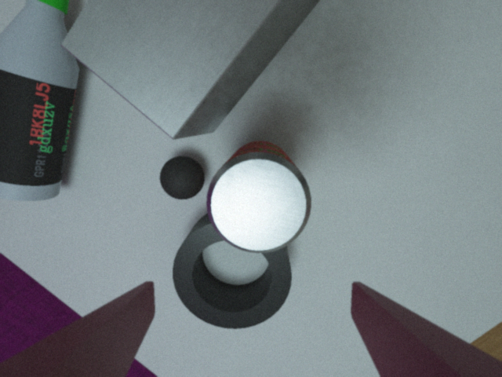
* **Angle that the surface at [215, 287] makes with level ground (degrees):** 90
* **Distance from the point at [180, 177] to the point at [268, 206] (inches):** 4
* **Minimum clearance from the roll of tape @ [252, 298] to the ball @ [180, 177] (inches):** 1
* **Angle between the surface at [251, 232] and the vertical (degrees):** 90
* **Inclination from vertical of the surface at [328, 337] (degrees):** 90
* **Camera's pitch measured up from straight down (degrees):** 13
